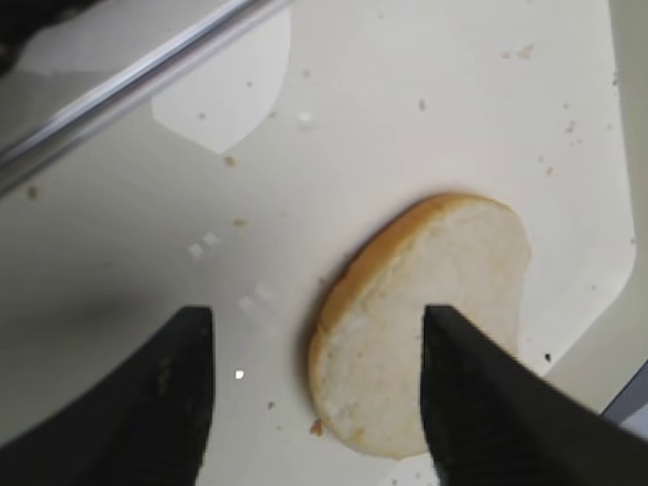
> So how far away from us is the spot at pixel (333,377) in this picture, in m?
0.177
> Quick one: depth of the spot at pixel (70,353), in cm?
13.6
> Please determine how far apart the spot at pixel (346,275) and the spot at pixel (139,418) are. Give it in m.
0.098
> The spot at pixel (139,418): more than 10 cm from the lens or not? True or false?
False
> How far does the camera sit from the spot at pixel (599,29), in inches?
7.9
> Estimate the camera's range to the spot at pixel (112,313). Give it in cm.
13.8
